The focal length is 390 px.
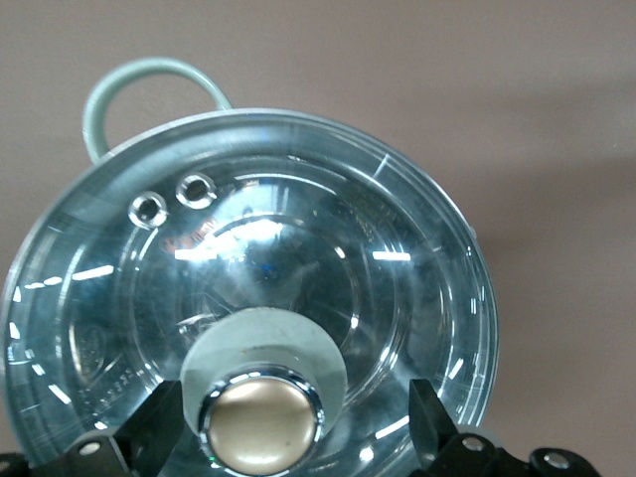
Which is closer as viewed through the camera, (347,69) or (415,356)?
(415,356)

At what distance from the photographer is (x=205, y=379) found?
0.15 meters

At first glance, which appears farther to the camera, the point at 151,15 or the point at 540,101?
the point at 540,101

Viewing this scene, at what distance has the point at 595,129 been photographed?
34.6 centimetres

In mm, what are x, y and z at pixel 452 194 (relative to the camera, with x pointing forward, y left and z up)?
(336, -115, 42)

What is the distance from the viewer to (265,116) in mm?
170

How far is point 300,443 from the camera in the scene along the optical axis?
13.8 cm

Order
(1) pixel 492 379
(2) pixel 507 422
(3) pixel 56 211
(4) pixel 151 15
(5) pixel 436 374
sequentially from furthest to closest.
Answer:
(2) pixel 507 422 > (4) pixel 151 15 > (5) pixel 436 374 > (1) pixel 492 379 > (3) pixel 56 211

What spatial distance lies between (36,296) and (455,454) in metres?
0.19

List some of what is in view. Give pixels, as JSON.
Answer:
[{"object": "wire loop handle", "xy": [149, 85]}, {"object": "clear glass lid", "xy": [298, 249]}]

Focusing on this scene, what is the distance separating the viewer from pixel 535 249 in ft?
1.16

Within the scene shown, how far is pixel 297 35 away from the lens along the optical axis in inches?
11.89

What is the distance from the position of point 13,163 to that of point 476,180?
1.217 ft

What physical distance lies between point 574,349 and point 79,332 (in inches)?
16.35

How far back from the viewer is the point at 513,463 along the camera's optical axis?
0.337 feet

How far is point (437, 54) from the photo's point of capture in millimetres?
318

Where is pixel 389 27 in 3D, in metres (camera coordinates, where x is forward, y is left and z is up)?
(0.311, -0.055, 0.175)

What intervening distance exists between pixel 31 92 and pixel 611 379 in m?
0.57
